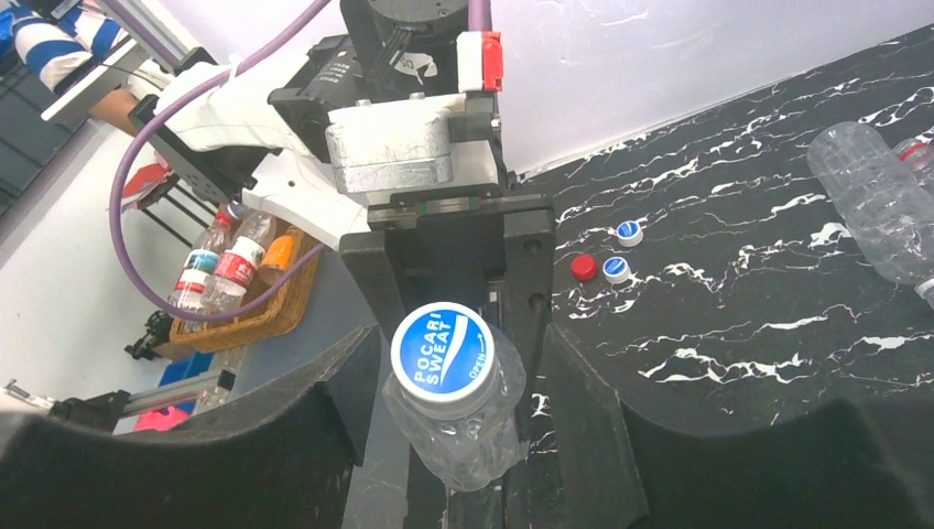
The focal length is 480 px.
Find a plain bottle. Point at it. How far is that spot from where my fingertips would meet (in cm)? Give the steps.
Where the fingertips would meet: at (461, 330), depth: about 14.9 cm
Plain bottle: at (228, 283), depth: about 80.5 cm
Ahead = object depth - fingertip depth = 80.5 - 14.9 = 65.6 cm
Right of the fingertips: about -40.3 cm
Down from the fingertips: about 0.5 cm
Total distance = sqrt(ahead^2 + right^2 + down^2) = sqrt(65.6^2 + (-40.3)^2 + 0.5^2) = 77.0 cm
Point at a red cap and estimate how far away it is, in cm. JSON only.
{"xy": [585, 269], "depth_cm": 59.8}
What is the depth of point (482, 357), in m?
0.130
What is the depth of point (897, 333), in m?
0.414
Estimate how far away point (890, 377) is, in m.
0.399
